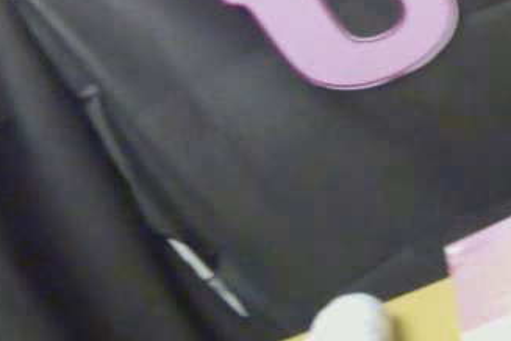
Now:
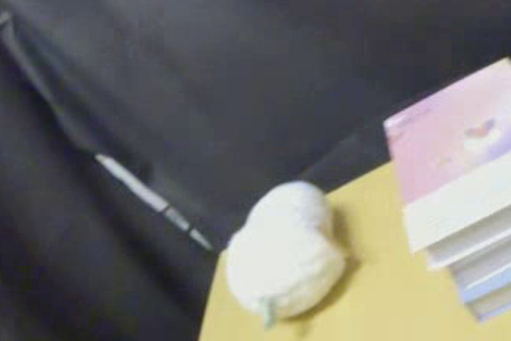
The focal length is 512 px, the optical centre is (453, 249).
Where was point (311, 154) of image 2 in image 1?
[373, 261]
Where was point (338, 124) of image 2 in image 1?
[399, 236]
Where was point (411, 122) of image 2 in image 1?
[470, 253]
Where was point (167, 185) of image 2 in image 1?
[233, 275]
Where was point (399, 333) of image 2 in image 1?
out of view
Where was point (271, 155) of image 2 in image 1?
[336, 261]
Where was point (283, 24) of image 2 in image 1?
[357, 137]
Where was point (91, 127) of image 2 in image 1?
[167, 212]
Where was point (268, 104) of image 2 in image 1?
[336, 209]
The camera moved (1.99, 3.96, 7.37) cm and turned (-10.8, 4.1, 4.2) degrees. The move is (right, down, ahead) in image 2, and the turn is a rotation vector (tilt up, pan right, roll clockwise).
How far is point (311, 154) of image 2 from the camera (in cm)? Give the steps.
Same point in image 1: (373, 261)
Lens distortion: too large to triangulate
Estimated depth: about 78.4 cm
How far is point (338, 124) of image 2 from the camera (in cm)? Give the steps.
Same point in image 1: (399, 236)
Lens distortion: too large to triangulate
Estimated depth: about 76.1 cm
